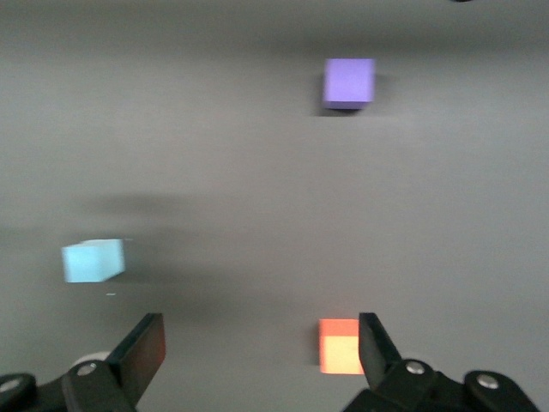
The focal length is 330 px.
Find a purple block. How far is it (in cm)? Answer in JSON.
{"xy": [349, 77], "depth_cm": 47.9}
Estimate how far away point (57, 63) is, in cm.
56.8
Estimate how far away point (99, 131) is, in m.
0.57
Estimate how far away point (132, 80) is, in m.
0.56
